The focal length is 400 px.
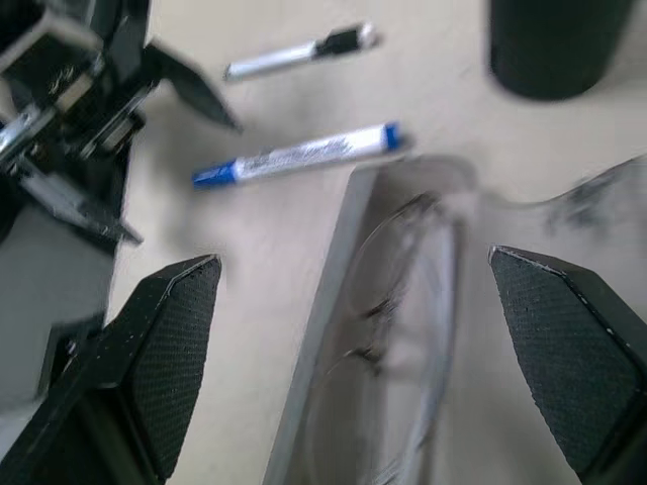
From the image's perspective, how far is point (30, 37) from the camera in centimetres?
18.7

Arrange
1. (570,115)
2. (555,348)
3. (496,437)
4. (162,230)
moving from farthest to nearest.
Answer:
(162,230), (570,115), (496,437), (555,348)

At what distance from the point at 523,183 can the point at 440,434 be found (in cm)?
11.4

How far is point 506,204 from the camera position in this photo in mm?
177

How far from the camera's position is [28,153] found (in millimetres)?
189

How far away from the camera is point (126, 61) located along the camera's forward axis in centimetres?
22.3

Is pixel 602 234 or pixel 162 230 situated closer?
pixel 602 234

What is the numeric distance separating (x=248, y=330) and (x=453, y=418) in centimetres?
10.4

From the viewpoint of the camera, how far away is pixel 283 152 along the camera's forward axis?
22.1cm

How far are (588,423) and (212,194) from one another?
0.728 ft

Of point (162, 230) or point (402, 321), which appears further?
point (162, 230)

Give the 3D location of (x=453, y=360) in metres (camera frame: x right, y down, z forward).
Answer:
(0.055, 0.047, 0.159)

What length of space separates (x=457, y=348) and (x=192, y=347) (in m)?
0.12

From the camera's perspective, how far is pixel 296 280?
0.677 feet

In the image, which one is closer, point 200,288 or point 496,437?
point 200,288

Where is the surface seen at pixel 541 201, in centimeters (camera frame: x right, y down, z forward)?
(9.8, -1.8, 17.1)

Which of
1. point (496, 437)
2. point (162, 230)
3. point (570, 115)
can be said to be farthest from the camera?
point (162, 230)

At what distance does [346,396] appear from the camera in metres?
0.17

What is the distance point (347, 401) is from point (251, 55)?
0.806 ft

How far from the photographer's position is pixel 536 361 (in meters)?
0.08

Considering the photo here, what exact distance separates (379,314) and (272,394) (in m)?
0.06

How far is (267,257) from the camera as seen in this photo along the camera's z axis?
0.22 m

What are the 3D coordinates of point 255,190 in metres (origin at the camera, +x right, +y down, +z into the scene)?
(-0.038, -0.032, 0.243)
